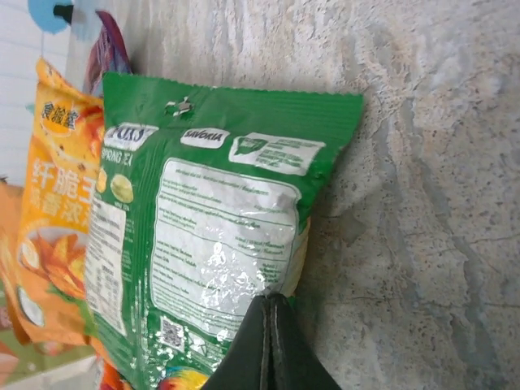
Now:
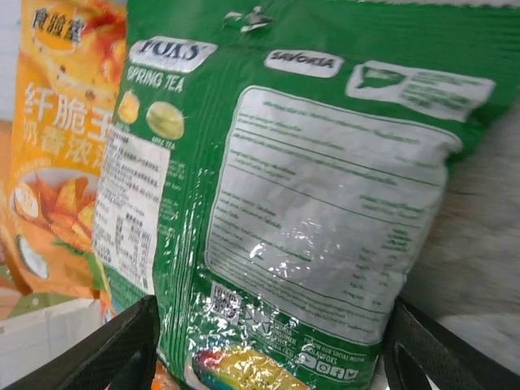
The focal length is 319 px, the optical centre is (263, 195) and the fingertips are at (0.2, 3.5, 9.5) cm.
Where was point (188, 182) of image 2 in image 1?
[136, 235]
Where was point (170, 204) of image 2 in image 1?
[128, 255]
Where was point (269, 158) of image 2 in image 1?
[180, 212]
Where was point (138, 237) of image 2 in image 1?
[110, 285]
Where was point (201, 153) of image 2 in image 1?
[142, 212]
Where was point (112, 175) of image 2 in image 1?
[92, 234]
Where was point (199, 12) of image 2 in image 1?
[150, 103]
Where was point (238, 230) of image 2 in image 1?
[169, 271]
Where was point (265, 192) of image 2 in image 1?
[182, 239]
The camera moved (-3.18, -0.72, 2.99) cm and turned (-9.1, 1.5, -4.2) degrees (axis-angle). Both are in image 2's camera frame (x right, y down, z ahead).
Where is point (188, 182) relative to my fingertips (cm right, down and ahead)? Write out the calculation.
Match in image 1: (136, 235)
Lens distortion: small
Corrected for the turn = (136, 235) rotated by (9.1, -1.5, 4.2) degrees = (126, 175)
Disparity in x = 126 - 188 = -62 px
Pixels from centre = 126 - 263 = -137 px
Depth = (focal length * move right - pixels from centre * move ahead) / disparity = (319 * (-3.18) - (-137) * 2.99) / (-62) = (-1014.42 - (-409.63)) / (-62) = -604.79 / (-62) = 9.8 cm
Right of the camera = (x - centre x) * depth / focal length = (188 - 263) * 9.8 / 319 = -2.3 cm
Down from the camera = (y - centre y) * depth / focal length = (182 - 195) * 9.8 / 319 = -0.4 cm
From the fingertips = (right, down, depth) - fingertips = (-2.3, -0.4, 9.8) - (0.2, 3.5, 9.5) = (-2.5, -3.9, 0.3) cm
Is that point where the fingertips would close? no
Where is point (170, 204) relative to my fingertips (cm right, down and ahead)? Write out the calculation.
Match in image 1: (128, 255)
Lens distortion: small
Corrected for the turn = (128, 255) rotated by (9.1, -1.5, 4.2) degrees = (118, 194)
Disparity in x = 118 - 170 = -52 px
Pixels from centre = 118 - 263 = -145 px
Depth = (focal length * move right - pixels from centre * move ahead) / disparity = (319 * (-3.18) - (-145) * 2.99) / (-52) = (-1014.42 - (-433.55)) / (-52) = -580.87 / (-52) = 11.2 cm
Right of the camera = (x - centre x) * depth / focal length = (170 - 263) * 11.2 / 319 = -3.3 cm
Down from the camera = (y - centre y) * depth / focal length = (204 - 195) * 11.2 / 319 = 0.3 cm
From the fingertips = (right, down, depth) - fingertips = (-3.3, 0.3, 11.2) - (0.2, 3.5, 9.5) = (-3.5, -3.2, 1.7) cm
Is that point where the fingertips would close? no
